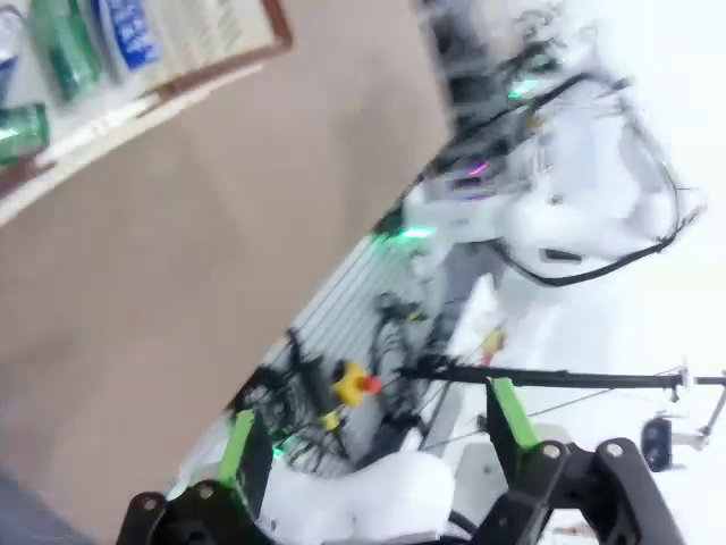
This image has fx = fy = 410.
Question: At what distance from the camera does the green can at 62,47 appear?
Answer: 26.5 centimeters

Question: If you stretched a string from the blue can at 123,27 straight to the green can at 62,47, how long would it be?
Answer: 7.2 centimeters

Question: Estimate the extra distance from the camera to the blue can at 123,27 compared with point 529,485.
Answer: 22.9 centimeters

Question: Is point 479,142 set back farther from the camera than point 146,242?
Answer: Yes

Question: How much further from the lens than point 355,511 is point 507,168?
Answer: 234.8 centimeters

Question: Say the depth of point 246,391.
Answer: 68.1 centimeters

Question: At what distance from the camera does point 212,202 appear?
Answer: 48.9 centimeters

